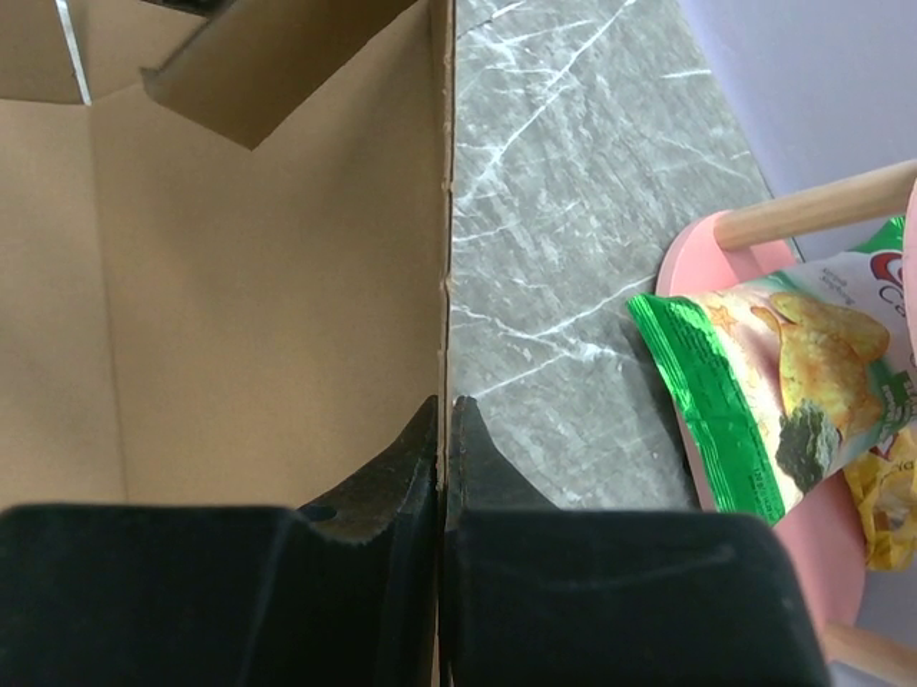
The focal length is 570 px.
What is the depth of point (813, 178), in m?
0.515
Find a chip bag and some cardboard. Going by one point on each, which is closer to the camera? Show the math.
Chip bag: pixel (788, 368), depth ≈ 35.8 cm
Cardboard: pixel (224, 308), depth ≈ 20.2 cm
Comparison: 20.2 < 35.8
Answer: cardboard
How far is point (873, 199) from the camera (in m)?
0.340
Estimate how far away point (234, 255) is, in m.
0.196
